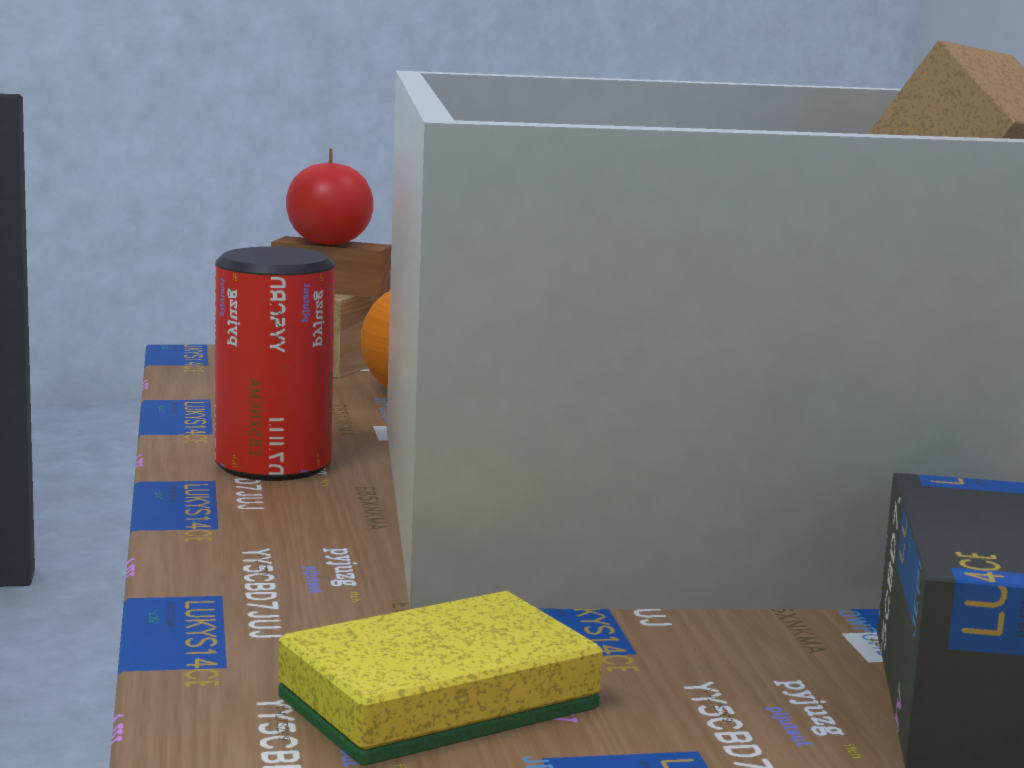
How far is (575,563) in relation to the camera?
0.792m

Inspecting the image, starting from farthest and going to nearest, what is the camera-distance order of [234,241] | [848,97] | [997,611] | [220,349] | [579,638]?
[234,241] → [848,97] → [220,349] → [579,638] → [997,611]

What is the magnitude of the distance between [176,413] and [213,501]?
0.588 ft

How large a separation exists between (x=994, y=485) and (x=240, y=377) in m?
0.412

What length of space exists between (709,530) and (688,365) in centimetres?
7.9

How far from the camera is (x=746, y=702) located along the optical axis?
0.705m

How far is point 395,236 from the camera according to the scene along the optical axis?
995mm

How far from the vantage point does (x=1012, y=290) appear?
2.563 ft

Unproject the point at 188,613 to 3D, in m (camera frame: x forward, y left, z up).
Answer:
(0.772, 0.144, -0.102)

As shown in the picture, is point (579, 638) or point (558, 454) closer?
point (579, 638)

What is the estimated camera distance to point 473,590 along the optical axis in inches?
31.10

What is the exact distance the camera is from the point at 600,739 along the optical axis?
66.6 cm

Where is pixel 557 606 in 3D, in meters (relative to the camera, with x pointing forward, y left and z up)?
(0.796, -0.021, -0.102)

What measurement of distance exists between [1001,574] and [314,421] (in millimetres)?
438

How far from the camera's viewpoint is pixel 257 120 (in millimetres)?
3654

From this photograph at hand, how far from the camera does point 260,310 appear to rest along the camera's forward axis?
0.937 meters

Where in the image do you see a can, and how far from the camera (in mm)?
[274,362], 944 mm

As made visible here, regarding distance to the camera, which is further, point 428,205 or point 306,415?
point 306,415
